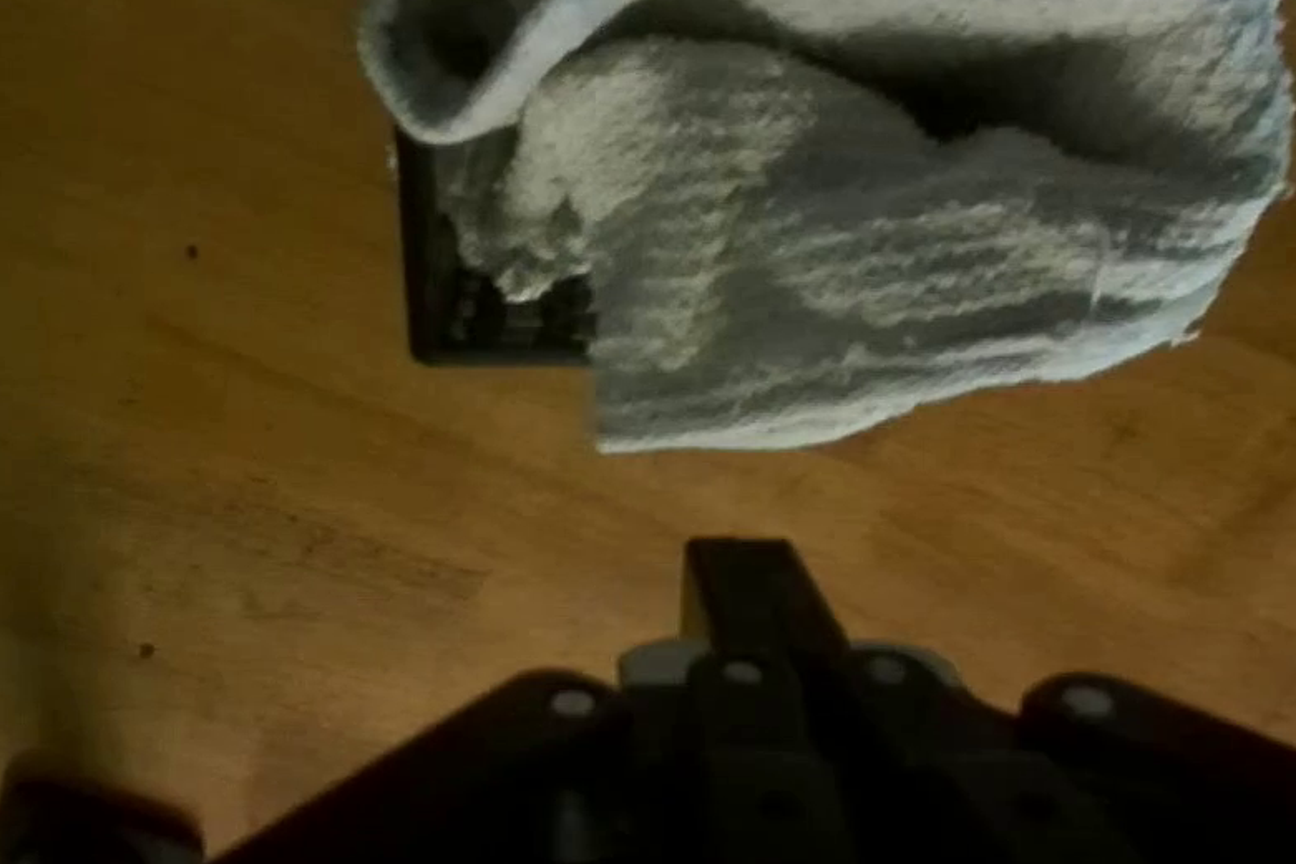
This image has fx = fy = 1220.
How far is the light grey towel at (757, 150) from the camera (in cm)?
19.5
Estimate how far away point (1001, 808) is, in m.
0.10
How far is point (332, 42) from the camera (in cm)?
34.6
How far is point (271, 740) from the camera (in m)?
0.44
